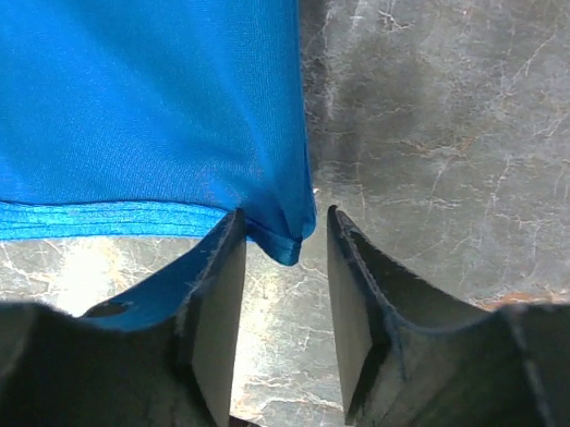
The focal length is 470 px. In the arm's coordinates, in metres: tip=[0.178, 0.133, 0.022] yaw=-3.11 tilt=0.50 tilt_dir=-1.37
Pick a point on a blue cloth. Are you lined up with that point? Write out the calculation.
Blue cloth: pixel (67, 88)
Where the gripper would land: (286, 215)
Error right in the picture ~ -0.072 m
Error up in the picture ~ 0.038 m
Picture right, in the arm's axes = (cos(yaw), sin(yaw)) = (cos(-3.11), sin(-3.11)) = (-1.000, -0.032)
Picture up, in the arm's axes = (-sin(yaw), cos(yaw)) = (0.032, -1.000)
Move = error right * picture right + error up * picture up = -0.072 * (-1.000, -0.032) + 0.038 * (0.032, -1.000) = (0.073, -0.036) m
New position = tip + move = (0.178, 0.133) + (0.073, -0.036) = (0.251, 0.097) m
Distance to move = sqrt(0.073**2 + (-0.036)**2) = 0.081 m
Lined up (within 0.02 m)? 0.081 >= 0.02, so no
